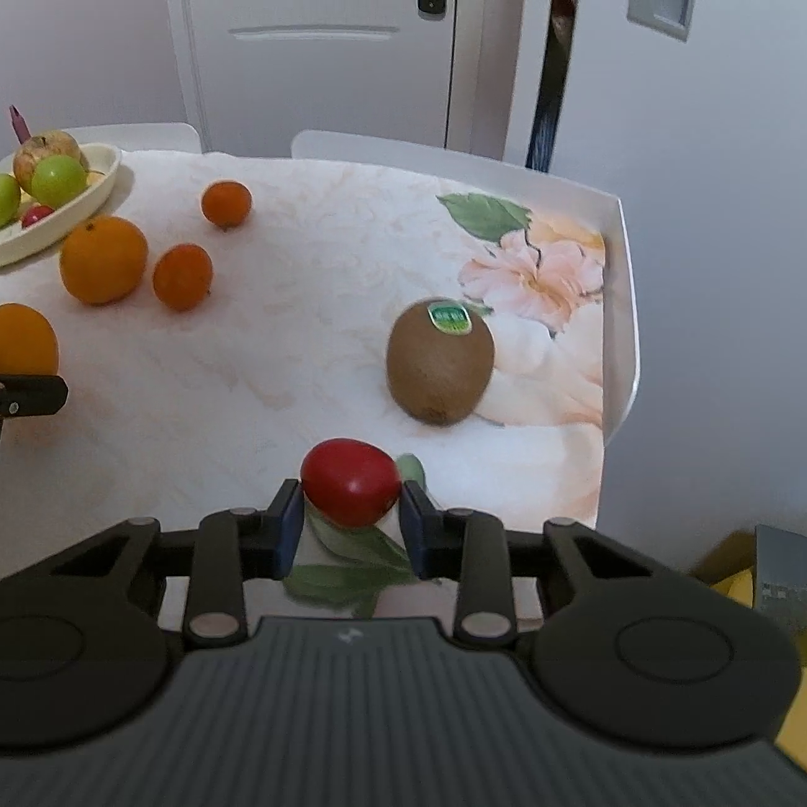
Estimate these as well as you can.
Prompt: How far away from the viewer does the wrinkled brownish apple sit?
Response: Depth: 13.3 in.

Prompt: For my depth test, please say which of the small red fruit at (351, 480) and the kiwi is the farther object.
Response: That would be the kiwi.

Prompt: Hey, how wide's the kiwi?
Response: My estimate is 1.9 in.

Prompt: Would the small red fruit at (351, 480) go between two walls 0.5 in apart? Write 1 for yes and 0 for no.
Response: 0

